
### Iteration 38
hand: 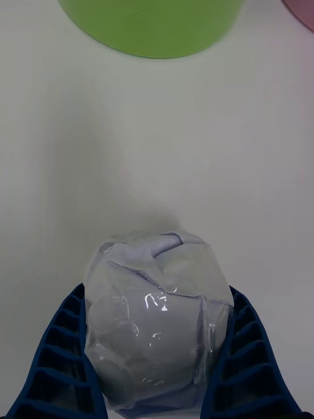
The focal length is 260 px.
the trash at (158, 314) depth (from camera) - 8.8 centimetres
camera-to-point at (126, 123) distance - 17.2 centimetres
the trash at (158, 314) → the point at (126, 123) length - 12.8 centimetres

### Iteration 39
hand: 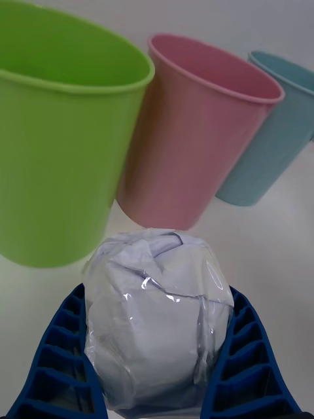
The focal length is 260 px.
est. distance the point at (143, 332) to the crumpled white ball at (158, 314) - 0.8 centimetres
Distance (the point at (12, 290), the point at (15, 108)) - 20.1 centimetres
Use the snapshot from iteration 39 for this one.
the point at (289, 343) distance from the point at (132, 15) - 46.6 centimetres
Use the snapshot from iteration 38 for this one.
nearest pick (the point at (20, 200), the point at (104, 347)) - The point at (104, 347)
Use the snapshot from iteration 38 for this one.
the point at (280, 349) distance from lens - 14.7 centimetres
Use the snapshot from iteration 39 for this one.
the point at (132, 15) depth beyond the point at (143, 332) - 24.8 centimetres
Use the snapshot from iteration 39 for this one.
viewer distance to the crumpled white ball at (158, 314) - 9.1 centimetres
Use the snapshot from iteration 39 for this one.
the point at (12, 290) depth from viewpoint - 27.5 centimetres
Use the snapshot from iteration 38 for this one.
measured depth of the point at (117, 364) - 8.5 centimetres
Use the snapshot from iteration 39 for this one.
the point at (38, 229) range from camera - 24.9 centimetres
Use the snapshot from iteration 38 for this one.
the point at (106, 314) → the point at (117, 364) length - 1.6 centimetres
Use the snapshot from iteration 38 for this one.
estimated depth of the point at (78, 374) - 8.8 centimetres
